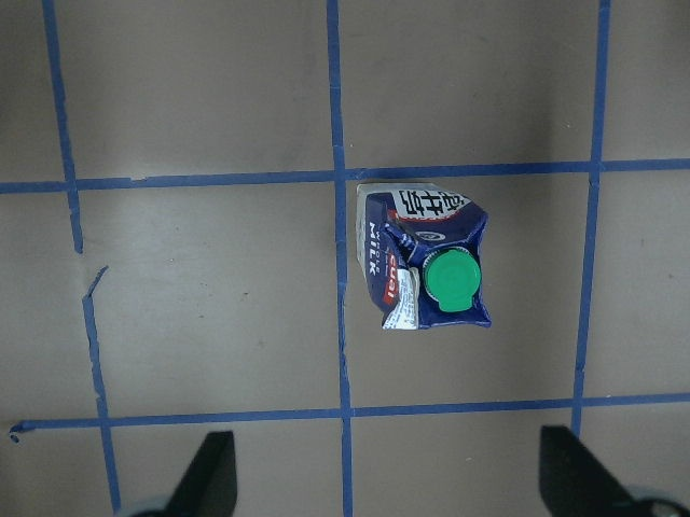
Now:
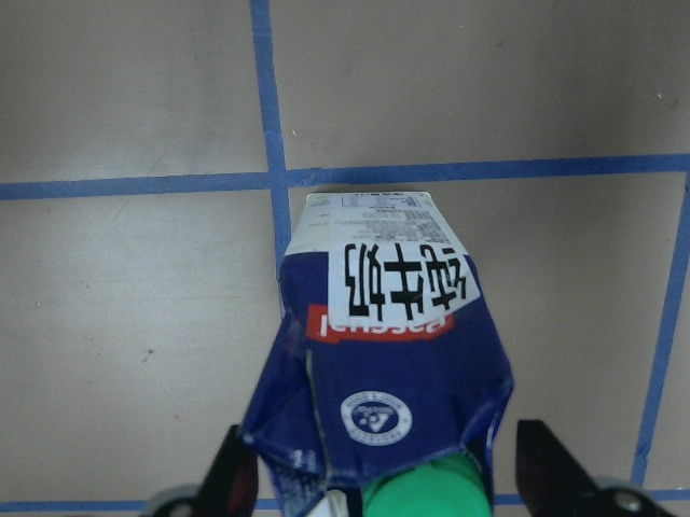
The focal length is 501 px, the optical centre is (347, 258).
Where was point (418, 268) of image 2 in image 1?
[438, 198]
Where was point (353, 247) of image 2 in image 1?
[402, 191]
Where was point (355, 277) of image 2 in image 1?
[407, 201]
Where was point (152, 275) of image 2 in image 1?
[253, 238]
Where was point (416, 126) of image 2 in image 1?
[425, 143]
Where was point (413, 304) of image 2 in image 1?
[438, 210]
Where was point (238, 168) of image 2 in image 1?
[315, 168]
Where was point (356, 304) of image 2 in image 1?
[410, 210]
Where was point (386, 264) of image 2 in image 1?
[422, 196]
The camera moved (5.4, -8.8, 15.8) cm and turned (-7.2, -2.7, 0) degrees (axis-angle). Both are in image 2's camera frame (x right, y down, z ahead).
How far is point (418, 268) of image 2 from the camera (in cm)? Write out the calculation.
Match in image 1: (438, 198)
Lens distortion: small
Without the rotation = (438, 198) rotated by (7.2, 2.7, 0) degrees = (465, 132)
Shift in y = 132 − 268 = -136 px
Pixels from centre = 132 − 258 = -126 px
Depth = (focal length × move down − pixels from centre × move ahead) / shift = (501 × (-8.8) − (-126) × 15.8) / (-136) = (-4408.8 − (-1990.8)) / (-136) = -2418 / (-136) = 17.8 cm
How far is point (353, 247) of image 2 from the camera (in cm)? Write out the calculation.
Match in image 1: (402, 191)
Lens distortion: small
Without the rotation = (402, 191) rotated by (7.2, 2.7, 0) degrees = (428, 125)
Shift in y = 125 − 247 = -122 px
Pixels from centre = 125 − 258 = -133 px
Depth = (focal length × move down − pixels from centre × move ahead) / shift = (501 × (-8.8) − (-133) × 15.8) / (-122) = (-4408.8 − (-2101.4)) / (-122) = -2307.4 / (-122) = 18.9 cm
